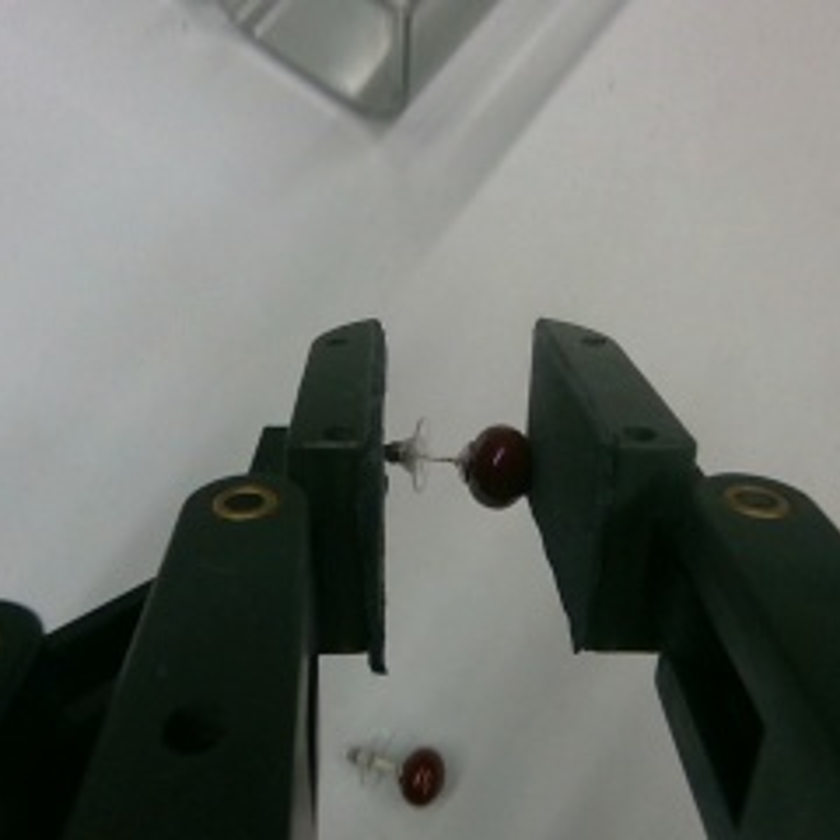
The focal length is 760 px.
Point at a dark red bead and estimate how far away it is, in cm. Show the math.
Position in the image: (495, 456)
Endpoints: (473, 494), (527, 439)
Apparent size = sqrt((527 - 473)**2 + (494 - 439)**2) = 77 px
True size ~ 1.1 cm
Depth = focal length * true size / apparent size = 760 * 1.1 / 77 = 10.9 cm
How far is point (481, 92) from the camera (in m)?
0.191
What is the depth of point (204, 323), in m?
0.179
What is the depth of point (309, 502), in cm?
8.2
